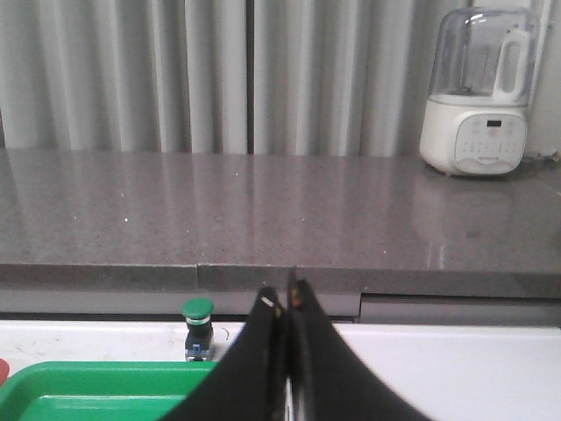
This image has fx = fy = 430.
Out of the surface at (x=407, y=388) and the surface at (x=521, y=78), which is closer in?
The surface at (x=407, y=388).
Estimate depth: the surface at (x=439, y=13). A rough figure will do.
41 in.
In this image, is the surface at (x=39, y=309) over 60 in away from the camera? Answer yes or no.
No.
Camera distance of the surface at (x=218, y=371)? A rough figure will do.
3 in.
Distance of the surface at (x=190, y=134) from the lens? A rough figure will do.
45 in.
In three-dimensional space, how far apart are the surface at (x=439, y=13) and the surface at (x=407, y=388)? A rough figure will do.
34 in.
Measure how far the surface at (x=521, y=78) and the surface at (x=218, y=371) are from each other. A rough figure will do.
40 in.
